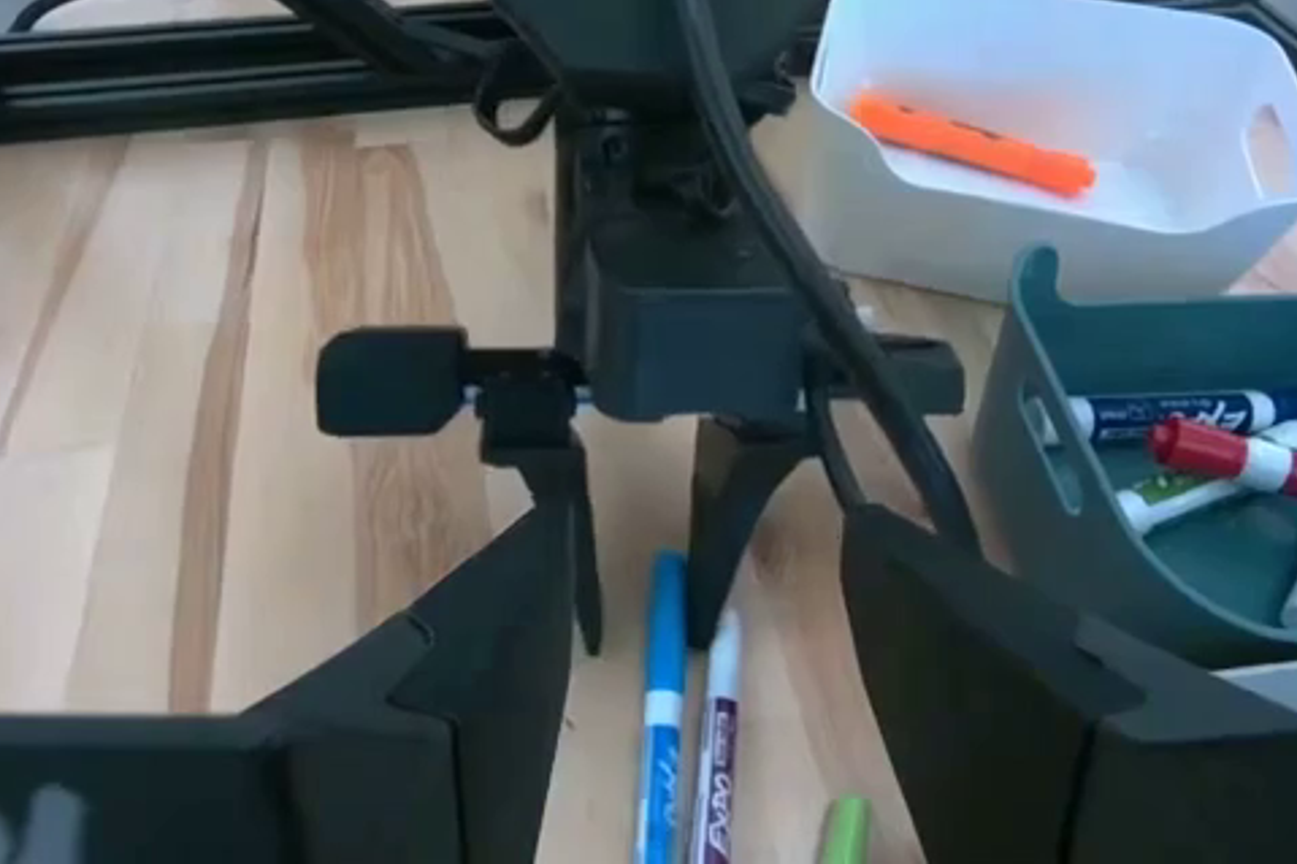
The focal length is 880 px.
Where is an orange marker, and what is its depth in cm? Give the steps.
Location: (978, 142)
Edges: (851, 108), (1091, 183)
Apparent size = sqrt((1091 - 851)**2 + (183 - 108)**2) = 251 px
Actual size ~ 12.2 cm
Distance = focal length * actual size / apparent size = 880 * 12.2 / 251 = 42.8 cm
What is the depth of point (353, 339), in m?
0.229
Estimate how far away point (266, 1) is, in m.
0.501
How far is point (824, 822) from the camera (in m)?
0.248
